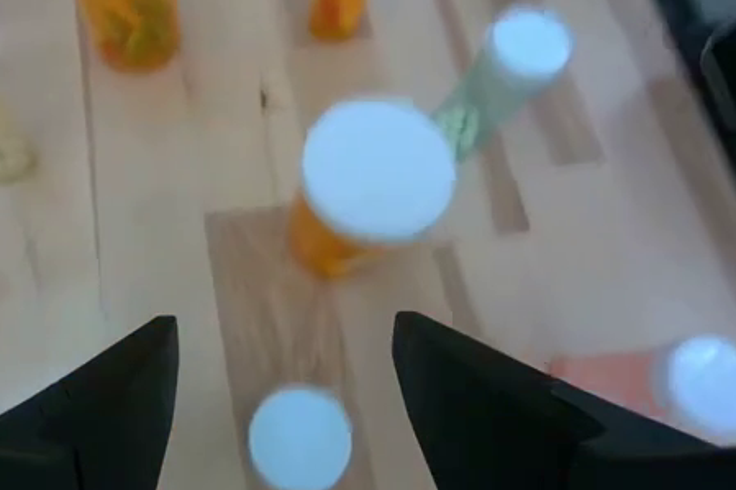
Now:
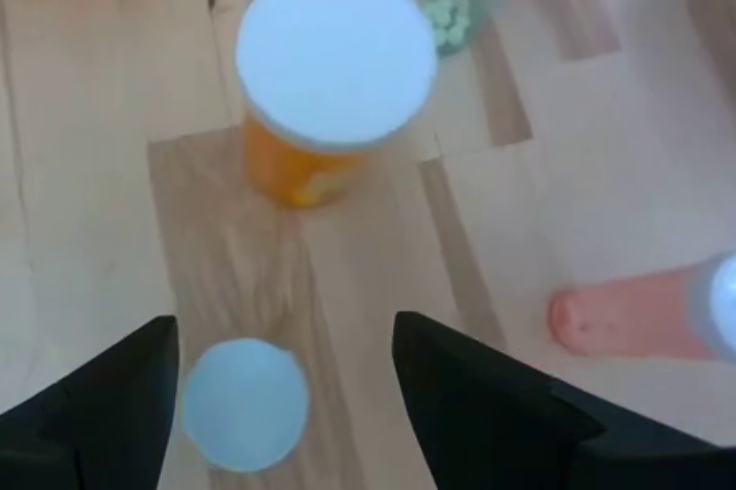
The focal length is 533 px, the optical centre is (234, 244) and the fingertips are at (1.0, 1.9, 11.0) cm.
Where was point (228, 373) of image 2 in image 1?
[282, 419]
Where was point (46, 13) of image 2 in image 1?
[126, 103]
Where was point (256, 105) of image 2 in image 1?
[311, 198]
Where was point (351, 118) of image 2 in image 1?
[388, 217]
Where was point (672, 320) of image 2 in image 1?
[643, 389]
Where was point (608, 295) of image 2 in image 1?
[593, 366]
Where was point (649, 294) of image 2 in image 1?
[625, 367]
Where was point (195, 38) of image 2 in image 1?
[249, 131]
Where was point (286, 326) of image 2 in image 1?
[319, 378]
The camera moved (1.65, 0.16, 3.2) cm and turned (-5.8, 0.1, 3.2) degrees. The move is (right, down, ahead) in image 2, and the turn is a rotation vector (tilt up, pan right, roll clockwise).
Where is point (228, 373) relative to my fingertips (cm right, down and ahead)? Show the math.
Match in image 1: (282, 419)
Lens distortion: small
With the camera's turn undone = (282, 419) rotated by (5.8, -0.1, -3.2) degrees = (288, 358)
Parallax in x = 288 − 228 = 60 px
Pixels from centre = 288 − 234 = 54 px
Depth = (focal length × move right − pixels from centre × move ahead) ÷ parallax = (533 × 1.65 − 54 × 3.2) ÷ 60 = (879.45 − 172.8) ÷ 60 = 706.65 ÷ 60 = 11.8 cm
Right of the camera = (x − centre x) × depth ÷ focal length = (228 − 234) × 11.8 ÷ 533 = -0.1 cm
Down from the camera = (y − centre y) × depth ÷ focal length = (373 − 244) × 11.8 ÷ 533 = 2.9 cm
Offset = (right, down, depth) − fingertips = (-0.1, 2.9, 11.8) − (1.0, 1.9, 11.0) = (-1.1, 1.0, 0.8) cm
Would closing now pinch that exact spot? maybe
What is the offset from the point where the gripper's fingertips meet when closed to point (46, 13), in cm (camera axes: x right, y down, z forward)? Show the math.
Match in image 1: (126, 103)
Lens distortion: small
With the camera's turn undone = (126, 103) rotated by (5.8, -0.1, -3.2) degrees = (112, 50)
Parallax in x = 112 − 46 = 66 px
Pixels from centre = 112 − 234 = -122 px
Depth = (focal length × move right − pixels from centre × move ahead) ÷ parallax = (533 × 1.65 − (-122) × 3.2) ÷ 66 = (879.45 − (-390.4)) ÷ 66 = 1269.85 ÷ 66 = 19.2 cm
Right of the camera = (x − centre x) × depth ÷ focal length = (46 − 234) × 19.2 ÷ 533 = -6.8 cm
Down from the camera = (y − centre y) × depth ÷ focal length = (13 − 244) × 19.2 ÷ 533 = -8.3 cm
Offset = (right, down, depth) − fingertips = (-6.8, -8.3, 19.2) − (1.0, 1.9, 11.0) = (-7.8, -10.2, 8.2) cm
Would closing now pinch that exact spot? no
